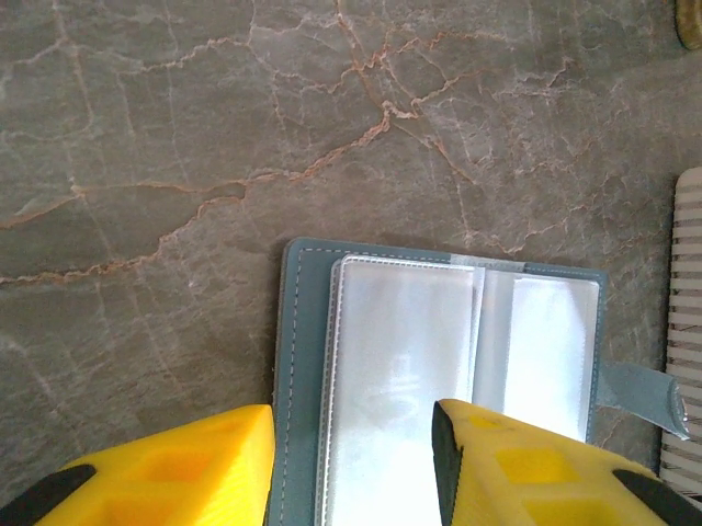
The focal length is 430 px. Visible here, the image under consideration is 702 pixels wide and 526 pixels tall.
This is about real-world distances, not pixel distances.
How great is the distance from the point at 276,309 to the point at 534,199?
120 mm

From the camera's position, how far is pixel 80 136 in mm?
91

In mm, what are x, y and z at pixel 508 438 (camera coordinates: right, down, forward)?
(27, 29, 71)

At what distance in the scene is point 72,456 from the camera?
91 mm

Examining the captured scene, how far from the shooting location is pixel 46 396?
3.48 inches

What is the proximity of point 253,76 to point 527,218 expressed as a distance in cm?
12.0

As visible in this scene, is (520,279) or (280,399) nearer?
(280,399)

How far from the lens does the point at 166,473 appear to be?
73 mm

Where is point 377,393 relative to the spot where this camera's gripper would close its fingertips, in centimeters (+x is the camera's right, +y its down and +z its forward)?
(0.8, 0.3, 3.0)

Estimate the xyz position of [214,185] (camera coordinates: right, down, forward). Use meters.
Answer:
(-0.032, -0.019, 0.106)

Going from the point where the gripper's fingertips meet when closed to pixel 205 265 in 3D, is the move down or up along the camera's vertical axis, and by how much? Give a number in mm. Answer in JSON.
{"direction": "up", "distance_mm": 34}

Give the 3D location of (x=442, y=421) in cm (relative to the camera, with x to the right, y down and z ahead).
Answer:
(1.9, 3.0, 8.3)

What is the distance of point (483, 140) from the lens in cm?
15.9

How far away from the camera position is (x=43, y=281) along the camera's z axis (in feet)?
0.288

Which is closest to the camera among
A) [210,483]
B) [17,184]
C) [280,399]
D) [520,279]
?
[210,483]

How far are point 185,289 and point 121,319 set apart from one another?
0.015m

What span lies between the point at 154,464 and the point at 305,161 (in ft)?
0.267

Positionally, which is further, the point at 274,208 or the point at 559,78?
the point at 559,78

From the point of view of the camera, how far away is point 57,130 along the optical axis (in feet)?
0.291

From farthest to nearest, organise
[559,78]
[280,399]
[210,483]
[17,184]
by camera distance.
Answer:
[559,78] → [280,399] → [17,184] → [210,483]

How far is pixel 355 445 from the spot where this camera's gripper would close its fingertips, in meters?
0.031

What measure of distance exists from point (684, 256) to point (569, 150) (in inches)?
4.44

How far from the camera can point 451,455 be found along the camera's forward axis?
0.251ft

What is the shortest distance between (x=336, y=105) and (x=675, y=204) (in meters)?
0.227

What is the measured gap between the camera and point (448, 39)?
14.9cm

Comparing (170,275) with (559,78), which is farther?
(559,78)

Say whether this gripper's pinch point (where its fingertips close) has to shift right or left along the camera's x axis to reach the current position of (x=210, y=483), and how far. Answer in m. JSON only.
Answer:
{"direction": "left", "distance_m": 0.021}
